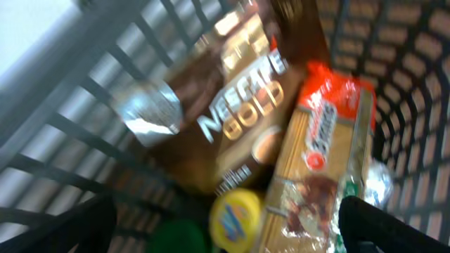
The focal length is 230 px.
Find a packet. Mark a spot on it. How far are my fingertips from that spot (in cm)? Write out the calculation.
Where the fingertips would meet: pixel (224, 207), depth ≈ 9.5 cm
Packet: pixel (322, 164), depth ≈ 19.7 cm
Forward = object depth − fingertip depth = 19.7 − 9.5 = 10.2 cm
Right of the fingertips ≈ 8.4 cm
Down from the fingertips ≈ -0.2 cm
Straight-line distance = √(forward² + right² + down²) = √(10.2² + 8.4² + (-0.2)²) = 13.2 cm
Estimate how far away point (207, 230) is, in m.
0.233
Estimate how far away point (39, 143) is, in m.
0.165
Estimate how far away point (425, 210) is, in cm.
15.6
